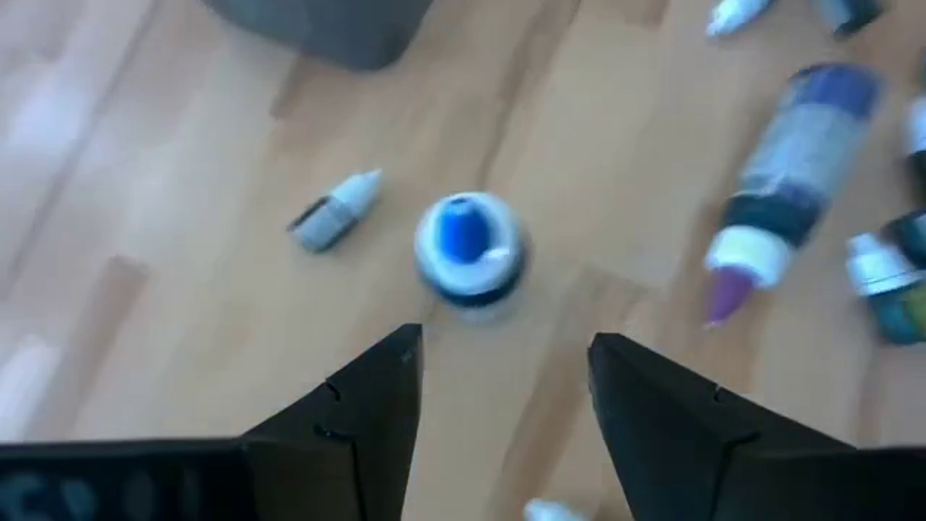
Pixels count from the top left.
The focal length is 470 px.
The in-plane displacement between the gripper axis and the blue-capped bottle near (470,239) amounts to 0.4 in to the left and 0.7 in up.
The fingertips would draw level with the blue-capped bottle near (470,239) after a forward move of 0.9 in.
